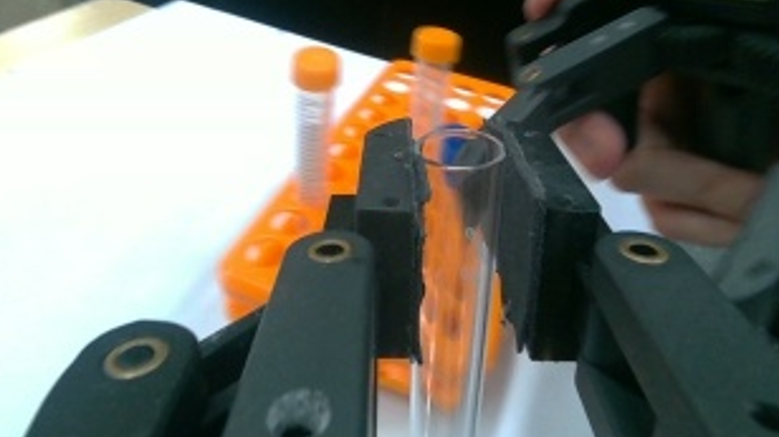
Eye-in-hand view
Question: Is the orange cap at x=317, y=64 narrow enough for fingers limited to a 41mm opening? Return a boolean.
Answer: True

Question: Which vertical direction in the frame gets the orange cap at x=317, y=64 over to the orange rack at x=287, y=218?
Answer: Down.

